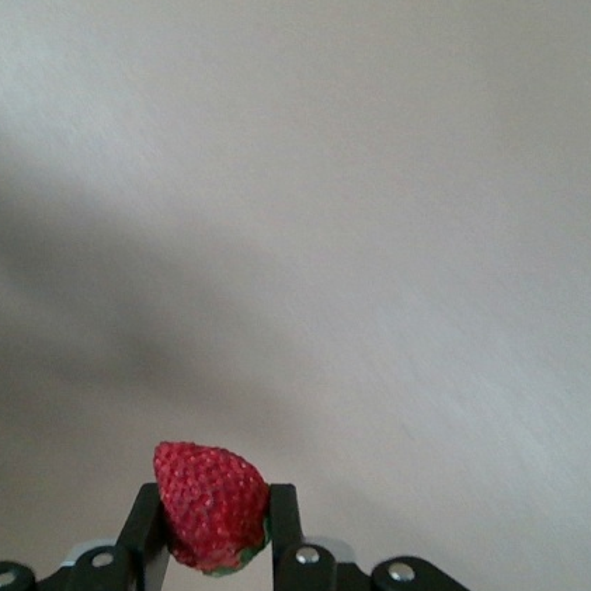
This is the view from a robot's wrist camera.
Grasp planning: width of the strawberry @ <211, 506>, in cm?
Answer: The strawberry @ <211, 506>: about 3cm.
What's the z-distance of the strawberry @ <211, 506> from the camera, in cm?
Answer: Estimated at 13cm.
